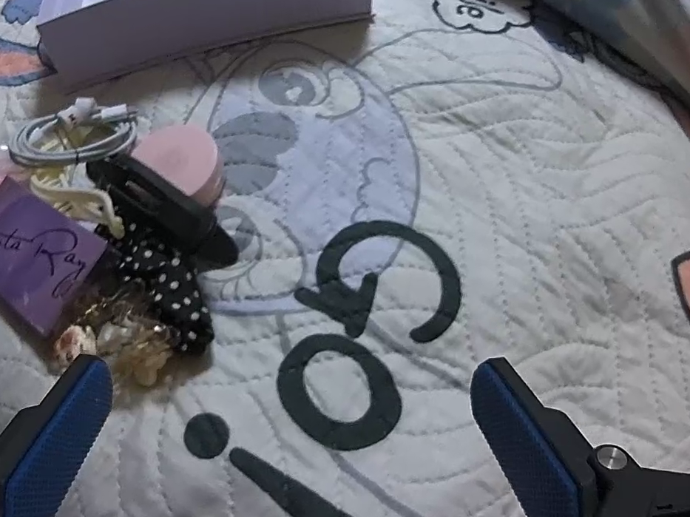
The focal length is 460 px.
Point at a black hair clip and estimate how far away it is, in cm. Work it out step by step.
Position in the image: (146, 198)
Edge pixels: (150, 229), (178, 189)
Span in pixels = √((178 - 150)² + (229 - 189)²) = 49 px
True span ≈ 2.2 cm
Depth = focal length · true span / span in pixels = 460 · 2.2 / 49 = 20.7 cm
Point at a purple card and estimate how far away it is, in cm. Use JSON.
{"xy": [23, 248], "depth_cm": 18.8}
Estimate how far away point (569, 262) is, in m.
0.20
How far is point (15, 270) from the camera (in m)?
0.18
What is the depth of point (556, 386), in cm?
17.5
